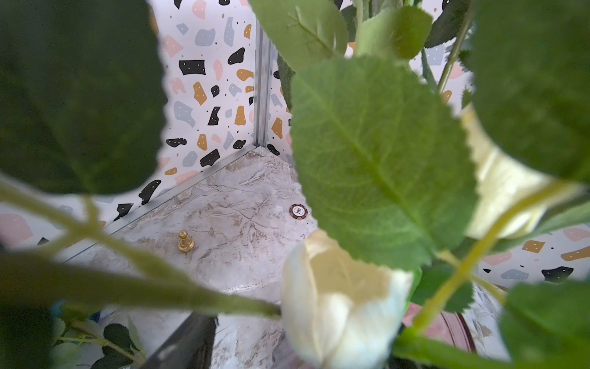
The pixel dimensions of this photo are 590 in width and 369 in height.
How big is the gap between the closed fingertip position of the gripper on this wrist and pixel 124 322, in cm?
30.4

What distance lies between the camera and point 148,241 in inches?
13.91

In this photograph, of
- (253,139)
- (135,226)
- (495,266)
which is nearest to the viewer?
(135,226)

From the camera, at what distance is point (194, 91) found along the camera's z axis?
41.0 cm

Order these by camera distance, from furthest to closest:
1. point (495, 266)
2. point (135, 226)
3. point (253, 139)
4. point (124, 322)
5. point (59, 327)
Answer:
point (253, 139)
point (495, 266)
point (135, 226)
point (124, 322)
point (59, 327)

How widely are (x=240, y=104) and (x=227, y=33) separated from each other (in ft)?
0.453

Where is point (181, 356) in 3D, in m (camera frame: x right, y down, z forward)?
(-0.034, 0.048, 0.064)

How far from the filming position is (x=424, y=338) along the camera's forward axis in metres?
0.065

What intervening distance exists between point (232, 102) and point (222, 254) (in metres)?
0.335

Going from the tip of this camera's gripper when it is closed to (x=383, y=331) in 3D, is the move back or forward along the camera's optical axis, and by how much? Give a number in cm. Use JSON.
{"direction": "back", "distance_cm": 3.4}

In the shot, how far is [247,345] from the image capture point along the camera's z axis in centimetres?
27.7

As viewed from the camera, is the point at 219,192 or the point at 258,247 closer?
the point at 258,247

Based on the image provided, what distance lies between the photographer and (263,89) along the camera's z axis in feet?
1.719

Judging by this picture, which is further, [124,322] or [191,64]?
[191,64]

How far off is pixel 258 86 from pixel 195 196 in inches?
11.69

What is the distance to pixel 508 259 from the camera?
41.7cm

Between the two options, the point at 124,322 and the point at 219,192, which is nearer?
the point at 124,322

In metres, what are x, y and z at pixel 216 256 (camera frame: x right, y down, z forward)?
(-0.128, 0.104, 0.355)

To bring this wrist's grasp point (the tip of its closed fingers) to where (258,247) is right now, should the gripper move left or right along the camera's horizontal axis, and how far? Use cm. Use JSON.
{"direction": "left", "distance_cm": 6.1}

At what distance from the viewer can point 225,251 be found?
14.29 inches

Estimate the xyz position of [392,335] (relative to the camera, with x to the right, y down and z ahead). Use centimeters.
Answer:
(3.1, 4.1, 6.3)

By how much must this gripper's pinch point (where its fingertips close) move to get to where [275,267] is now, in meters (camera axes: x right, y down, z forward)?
(-0.027, 0.072, 0.262)

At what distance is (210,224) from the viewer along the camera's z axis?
395 millimetres

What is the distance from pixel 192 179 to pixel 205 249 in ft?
0.586

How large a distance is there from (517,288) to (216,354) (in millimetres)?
310

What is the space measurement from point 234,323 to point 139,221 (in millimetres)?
245

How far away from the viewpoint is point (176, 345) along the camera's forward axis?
0.218 ft
